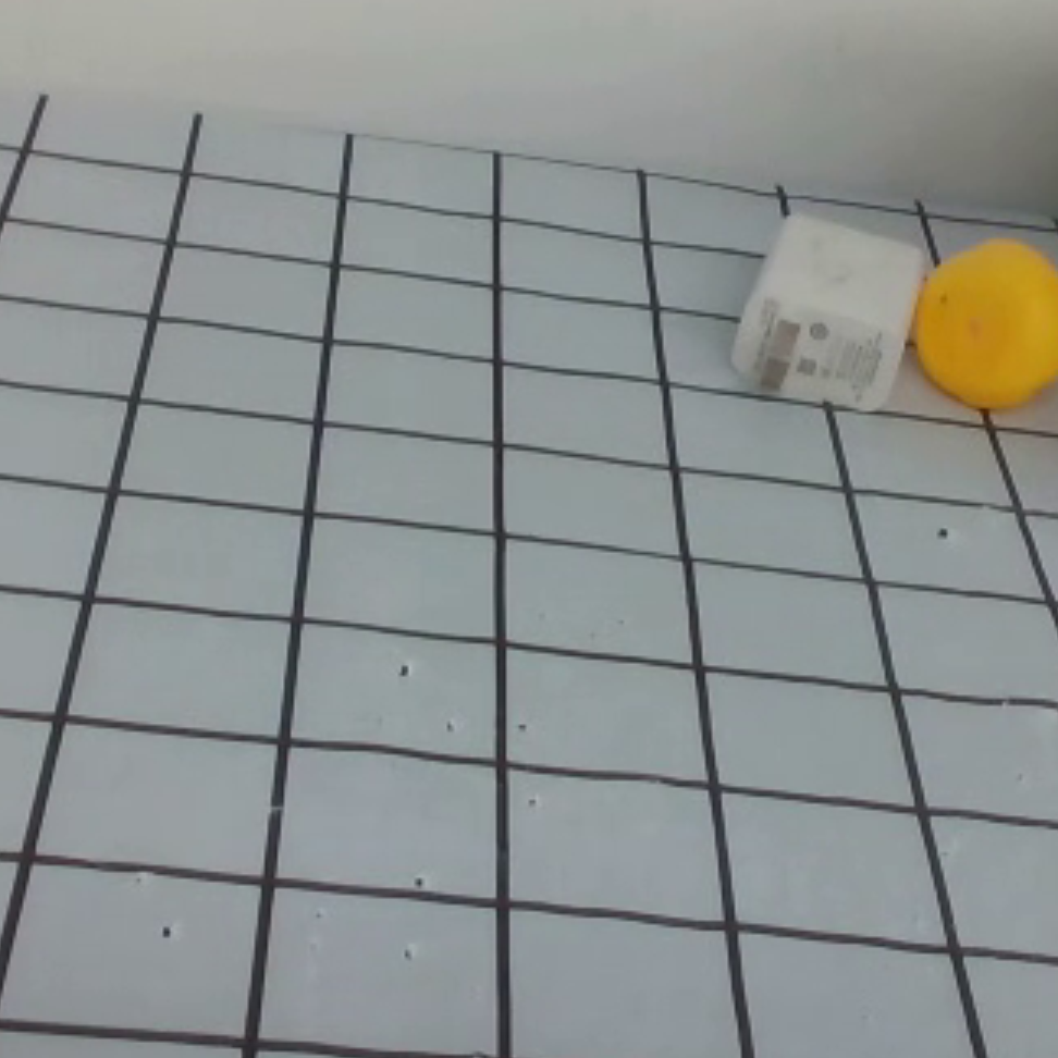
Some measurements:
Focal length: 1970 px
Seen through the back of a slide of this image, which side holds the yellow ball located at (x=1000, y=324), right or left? left
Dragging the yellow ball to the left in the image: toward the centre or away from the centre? toward the centre
